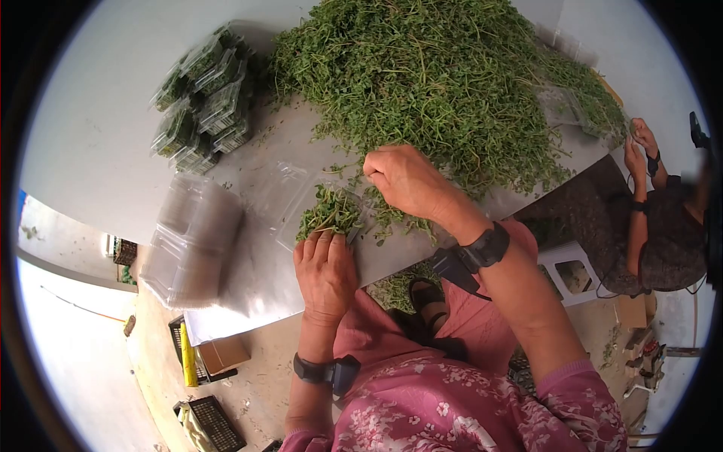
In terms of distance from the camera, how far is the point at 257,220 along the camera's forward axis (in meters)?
0.407

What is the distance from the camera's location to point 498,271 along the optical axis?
240 mm

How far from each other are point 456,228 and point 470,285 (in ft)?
0.272

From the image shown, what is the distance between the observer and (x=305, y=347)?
29.8 centimetres

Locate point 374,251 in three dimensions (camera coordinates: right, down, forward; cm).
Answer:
(0.7, 3.0, 36.5)

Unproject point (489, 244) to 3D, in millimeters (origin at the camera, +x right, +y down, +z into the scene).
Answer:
(130, 13, 230)

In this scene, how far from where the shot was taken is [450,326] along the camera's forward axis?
36.7 centimetres

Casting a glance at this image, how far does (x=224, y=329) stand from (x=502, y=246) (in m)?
0.498

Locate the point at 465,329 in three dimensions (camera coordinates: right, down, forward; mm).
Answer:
(160, 163, 344)

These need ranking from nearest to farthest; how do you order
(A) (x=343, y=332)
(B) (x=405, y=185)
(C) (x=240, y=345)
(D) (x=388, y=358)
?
(B) (x=405, y=185), (D) (x=388, y=358), (A) (x=343, y=332), (C) (x=240, y=345)

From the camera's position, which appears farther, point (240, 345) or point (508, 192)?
point (240, 345)

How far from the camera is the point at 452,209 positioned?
0.779ft

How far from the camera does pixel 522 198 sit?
34.0 centimetres

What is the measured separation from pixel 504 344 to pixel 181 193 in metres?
0.658

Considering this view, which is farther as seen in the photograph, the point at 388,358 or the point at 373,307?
the point at 373,307

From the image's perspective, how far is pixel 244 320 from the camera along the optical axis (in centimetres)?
36.7

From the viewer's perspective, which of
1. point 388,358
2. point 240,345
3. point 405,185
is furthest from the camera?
point 240,345

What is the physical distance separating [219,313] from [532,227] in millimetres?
1396

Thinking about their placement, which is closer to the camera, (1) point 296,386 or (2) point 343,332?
(1) point 296,386

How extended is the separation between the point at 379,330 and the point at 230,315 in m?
0.321

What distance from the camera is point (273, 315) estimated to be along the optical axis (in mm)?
360

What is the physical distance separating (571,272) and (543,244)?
312 millimetres

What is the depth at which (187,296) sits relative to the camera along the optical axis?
29.9 centimetres
